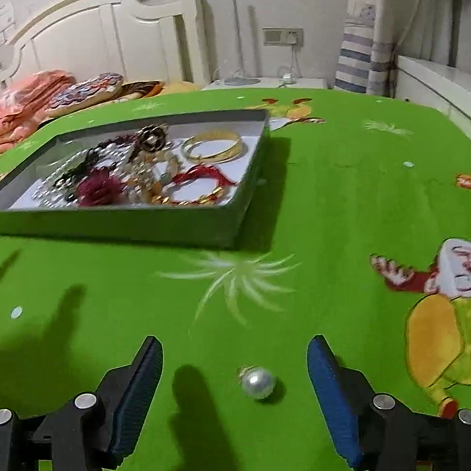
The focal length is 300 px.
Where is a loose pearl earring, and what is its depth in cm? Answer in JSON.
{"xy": [257, 382], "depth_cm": 11.6}
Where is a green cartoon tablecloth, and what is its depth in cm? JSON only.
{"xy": [355, 201], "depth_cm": 20.3}
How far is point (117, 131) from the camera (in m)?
0.315
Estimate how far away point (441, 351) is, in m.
0.119
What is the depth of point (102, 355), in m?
0.140
